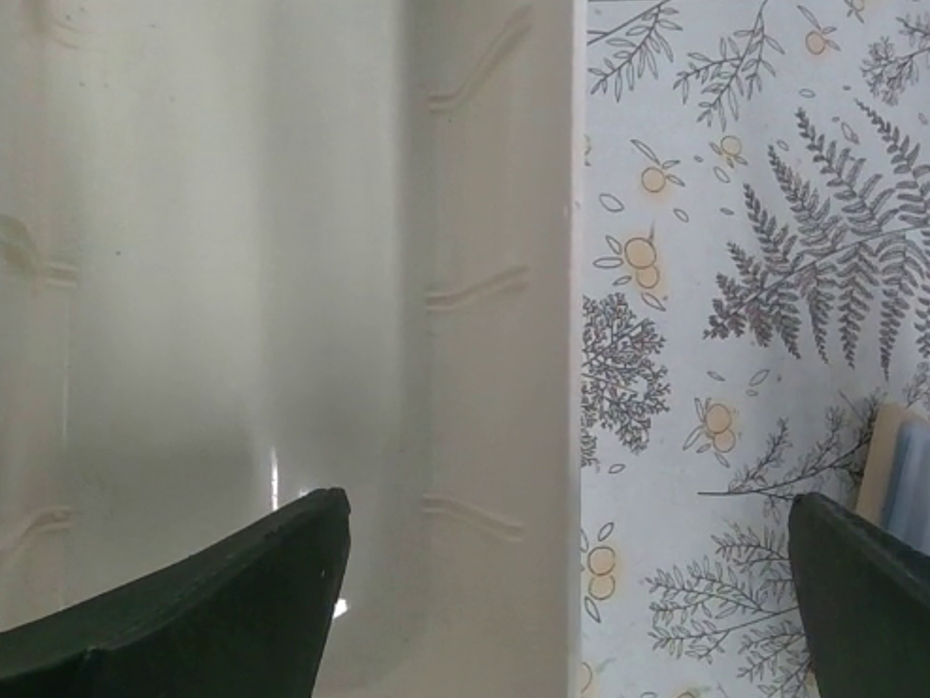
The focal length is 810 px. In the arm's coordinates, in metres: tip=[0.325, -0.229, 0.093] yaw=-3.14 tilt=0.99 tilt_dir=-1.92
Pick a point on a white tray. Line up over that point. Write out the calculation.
White tray: at (263, 300)
Spot straight below the gripper: (522, 495)
Gap right in the picture ≈ -0.045 m
Gap up in the picture ≈ 0.046 m
Picture right, in the arm's axes = (cos(yaw), sin(yaw)) = (cos(-3.14), sin(-3.14)) = (-1.000, -0.002)
Picture up, in the arm's axes = (-sin(yaw), cos(yaw)) = (0.002, -1.000)
Move = gap right × picture right + gap up × picture up = -0.045 × (-1.000, -0.002) + 0.046 × (0.002, -1.000) = (0.045, -0.046) m
New position = tip + move = (0.325, -0.229) + (0.045, -0.046) = (0.370, -0.275) m
Length of the move = √(0.045² + (-0.046)²) = 0.064 m
Lined up to begin with (within 0.02 m)? 0.064 ≥ 0.02, so no
